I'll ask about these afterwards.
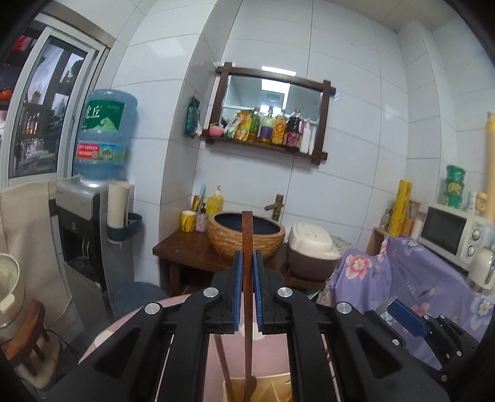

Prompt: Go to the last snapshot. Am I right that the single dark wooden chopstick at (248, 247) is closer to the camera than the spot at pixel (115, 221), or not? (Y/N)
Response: Y.

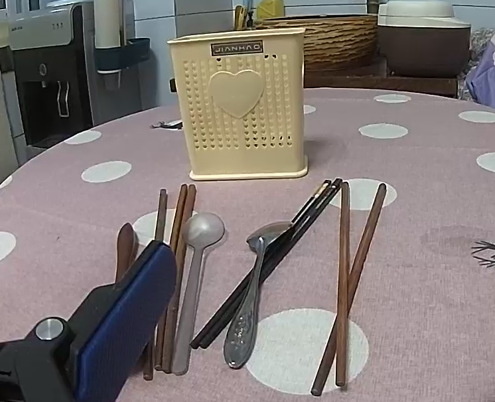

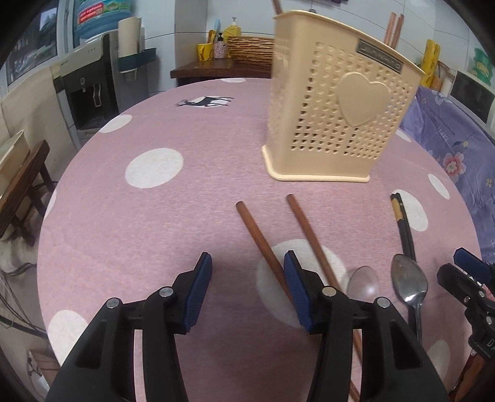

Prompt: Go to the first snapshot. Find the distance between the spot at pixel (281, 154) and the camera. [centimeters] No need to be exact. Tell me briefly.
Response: 111 cm.

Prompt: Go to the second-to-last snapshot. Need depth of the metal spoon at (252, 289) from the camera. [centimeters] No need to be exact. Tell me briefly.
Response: Roughly 27 cm from the viewpoint.

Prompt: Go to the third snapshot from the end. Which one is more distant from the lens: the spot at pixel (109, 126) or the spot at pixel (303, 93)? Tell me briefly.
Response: The spot at pixel (303, 93), by depth.

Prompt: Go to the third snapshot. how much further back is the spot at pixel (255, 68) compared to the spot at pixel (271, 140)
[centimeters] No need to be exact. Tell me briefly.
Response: by 42 cm

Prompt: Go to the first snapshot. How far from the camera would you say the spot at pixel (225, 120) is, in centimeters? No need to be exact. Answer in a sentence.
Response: It's 111 cm away.

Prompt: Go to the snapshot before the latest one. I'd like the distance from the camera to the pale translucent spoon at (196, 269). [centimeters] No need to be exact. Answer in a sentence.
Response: I'd estimate 31 cm.

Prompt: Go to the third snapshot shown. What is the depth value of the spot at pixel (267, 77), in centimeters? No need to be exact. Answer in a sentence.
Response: It's about 60 cm away.

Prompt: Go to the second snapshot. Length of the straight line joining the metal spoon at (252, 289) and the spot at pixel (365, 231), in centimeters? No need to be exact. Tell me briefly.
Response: Estimated: 11 cm.

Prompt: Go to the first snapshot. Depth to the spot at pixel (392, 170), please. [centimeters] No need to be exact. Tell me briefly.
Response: Looks like 106 cm.

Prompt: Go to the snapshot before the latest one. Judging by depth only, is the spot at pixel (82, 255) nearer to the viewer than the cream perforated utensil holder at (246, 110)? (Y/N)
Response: Y.

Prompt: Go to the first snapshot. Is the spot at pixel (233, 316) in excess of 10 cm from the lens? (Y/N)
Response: N.

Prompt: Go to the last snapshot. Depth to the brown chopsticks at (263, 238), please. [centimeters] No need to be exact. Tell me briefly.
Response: 14 cm, roughly.

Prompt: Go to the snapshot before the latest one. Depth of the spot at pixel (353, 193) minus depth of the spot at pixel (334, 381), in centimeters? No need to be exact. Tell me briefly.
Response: by 19 cm

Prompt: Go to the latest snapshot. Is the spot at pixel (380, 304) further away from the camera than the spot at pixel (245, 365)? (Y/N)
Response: N.

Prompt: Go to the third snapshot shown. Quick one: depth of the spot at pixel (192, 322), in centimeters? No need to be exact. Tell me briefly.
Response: Somewhere near 7 cm.

